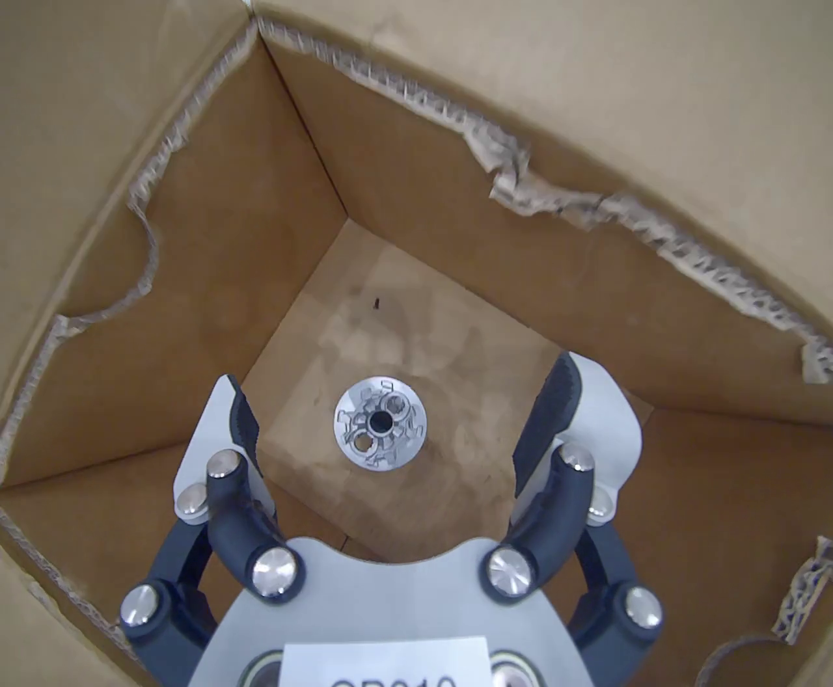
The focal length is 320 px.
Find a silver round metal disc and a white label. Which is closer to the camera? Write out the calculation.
Silver round metal disc: pixel (380, 423), depth ≈ 23.1 cm
White label: pixel (458, 661), depth ≈ 4.7 cm
Depths: 4.7 < 23.1
Closer: white label
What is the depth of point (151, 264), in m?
0.139
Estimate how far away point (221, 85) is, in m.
0.125
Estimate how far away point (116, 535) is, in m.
0.144
